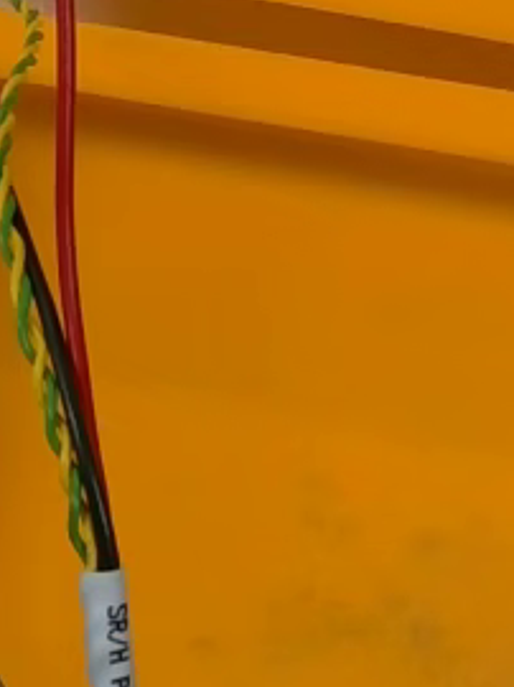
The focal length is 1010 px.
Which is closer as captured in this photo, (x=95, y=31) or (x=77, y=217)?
(x=95, y=31)

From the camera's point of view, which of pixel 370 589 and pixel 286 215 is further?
pixel 370 589

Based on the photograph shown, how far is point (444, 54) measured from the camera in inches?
10.27

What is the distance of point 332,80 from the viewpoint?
0.707 feet

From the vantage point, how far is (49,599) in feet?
1.03

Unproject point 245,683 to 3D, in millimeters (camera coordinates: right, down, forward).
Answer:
(-4, 105, 321)

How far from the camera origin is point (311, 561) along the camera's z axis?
0.31 m

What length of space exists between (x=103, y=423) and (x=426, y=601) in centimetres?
11.0

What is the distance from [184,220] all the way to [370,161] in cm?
5.4

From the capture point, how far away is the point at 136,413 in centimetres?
30.0

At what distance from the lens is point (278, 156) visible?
28.2 centimetres

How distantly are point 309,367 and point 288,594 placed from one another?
0.233 ft

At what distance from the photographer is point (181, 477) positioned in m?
0.30

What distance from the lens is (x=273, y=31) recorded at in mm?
267

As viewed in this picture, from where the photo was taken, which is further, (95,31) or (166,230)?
(166,230)

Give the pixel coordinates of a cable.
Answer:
(67, 217)

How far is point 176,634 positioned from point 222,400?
0.08 meters

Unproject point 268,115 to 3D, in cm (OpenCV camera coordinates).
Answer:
(0.2, -4.9, 21.6)
